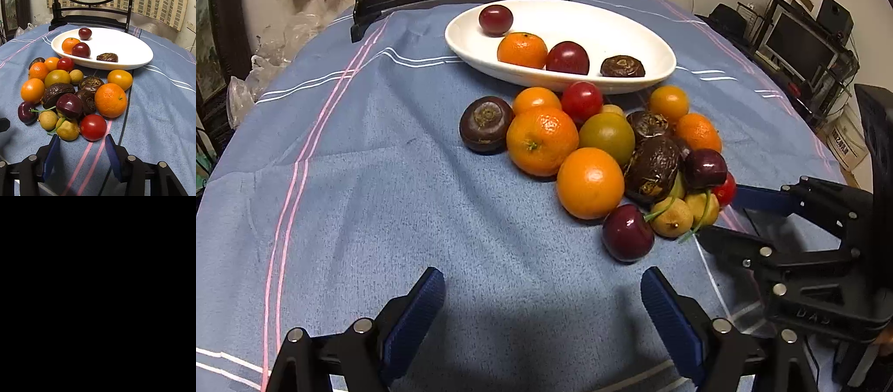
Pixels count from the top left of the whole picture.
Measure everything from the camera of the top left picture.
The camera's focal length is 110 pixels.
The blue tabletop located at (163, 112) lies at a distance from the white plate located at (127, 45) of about 229mm.
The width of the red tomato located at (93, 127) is 30mm.
